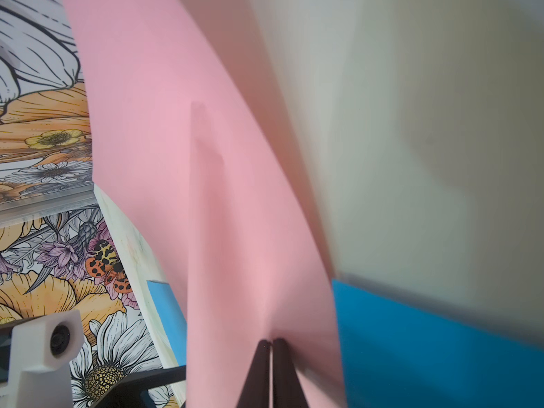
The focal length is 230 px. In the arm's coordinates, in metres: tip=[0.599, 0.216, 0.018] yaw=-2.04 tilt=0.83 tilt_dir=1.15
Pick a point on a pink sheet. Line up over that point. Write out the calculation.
Pink sheet: pixel (213, 165)
Where the gripper would land: (282, 337)
Gap right in the picture ≈ -0.031 m
Gap up in the picture ≈ 0.064 m
Picture right, in the arm's axes = (cos(yaw), sin(yaw)) = (cos(-2.04), sin(-2.04)) = (-0.452, -0.892)
Picture up, in the arm's axes = (-sin(yaw), cos(yaw)) = (0.892, -0.452)
Move = gap right × picture right + gap up × picture up = -0.031 × (-0.452, -0.892) + 0.064 × (0.892, -0.452) = (0.071, -0.001) m
Goal = tip + move = (0.599, 0.216) + (0.071, -0.001) = (0.670, 0.215) m
Distance to move = √(0.071² + (-0.001)²) = 0.071 m
Lined up to begin with (within 0.02 m)? 0.071 ≥ 0.02, so no
